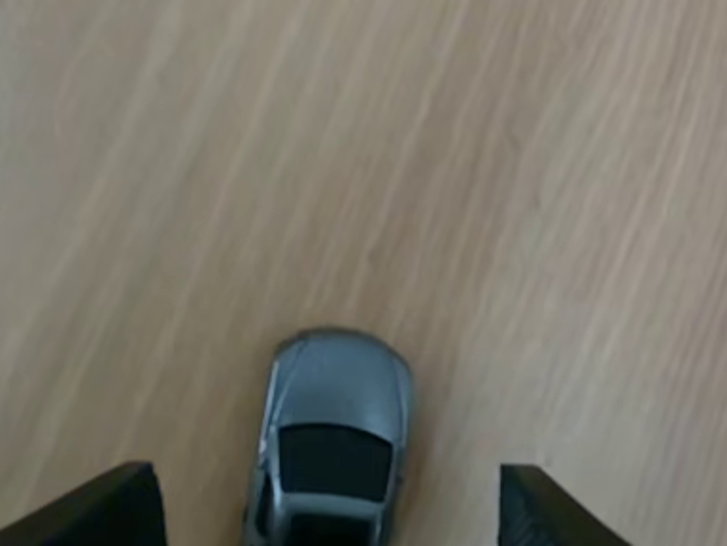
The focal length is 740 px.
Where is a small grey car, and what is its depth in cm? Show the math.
Location: (320, 541)
Endpoints: (244, 518), (388, 538)
Apparent size = sqrt((388 - 244)^2 + (538 - 518)^2) = 145 px
True size ≈ 2.4 cm
Depth = focal length * true size / apparent size = 740 * 2.4 / 145 = 12.2 cm
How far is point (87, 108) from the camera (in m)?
0.139
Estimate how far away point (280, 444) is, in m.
0.123
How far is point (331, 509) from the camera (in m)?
0.120
